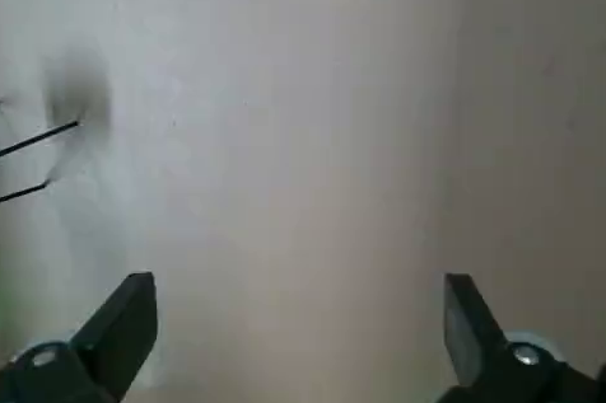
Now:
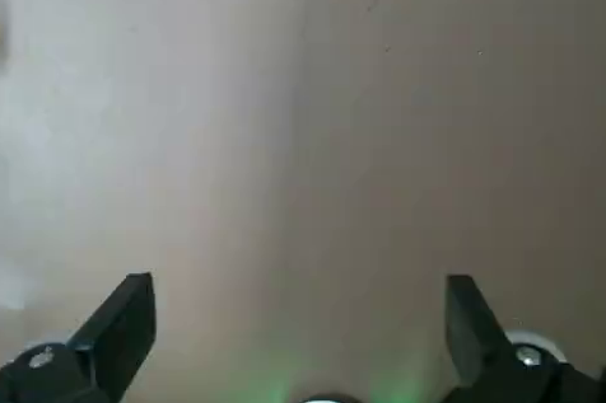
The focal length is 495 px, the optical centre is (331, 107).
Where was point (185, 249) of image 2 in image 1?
[308, 336]
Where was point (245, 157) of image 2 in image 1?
[375, 244]
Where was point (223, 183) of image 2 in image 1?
[350, 271]
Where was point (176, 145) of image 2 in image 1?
[295, 228]
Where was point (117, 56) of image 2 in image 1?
[225, 130]
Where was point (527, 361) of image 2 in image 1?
on the gripper
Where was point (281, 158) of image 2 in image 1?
[420, 247]
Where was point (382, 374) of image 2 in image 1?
out of view
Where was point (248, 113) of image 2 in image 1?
[379, 196]
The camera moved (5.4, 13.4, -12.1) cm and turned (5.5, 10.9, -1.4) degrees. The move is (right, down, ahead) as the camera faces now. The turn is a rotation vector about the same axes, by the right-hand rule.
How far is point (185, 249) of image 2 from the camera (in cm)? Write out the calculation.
In image 1: (308, 336)
Lens distortion: small
Without the rotation = (308, 336) rotated by (-5.5, -10.9, 1.4) degrees = (201, 403)
Disparity in y = 403 - 249 = 154 px
Pixels from centre = 403 - 107 = 296 px
Depth = (focal length * move down - pixels from centre * move ahead) / disparity = (495 * 13.4 - 296 * (-12.1)) / 154 = (6633 - (-3581.6)) / 154 = 10214.6 / 154 = 66.3 cm
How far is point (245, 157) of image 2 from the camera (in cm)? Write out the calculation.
In image 1: (375, 244)
Lens distortion: small
Without the rotation = (375, 244) rotated by (-5.5, -10.9, 1.4) degrees = (276, 297)
Disparity in y = 297 - 157 = 140 px
Pixels from centre = 297 - 107 = 190 px
Depth = (focal length * move down - pixels from centre * move ahead) / disparity = (495 * 13.4 - 190 * (-12.1)) / 140 = (6633 - (-2299)) / 140 = 8932 / 140 = 63.8 cm
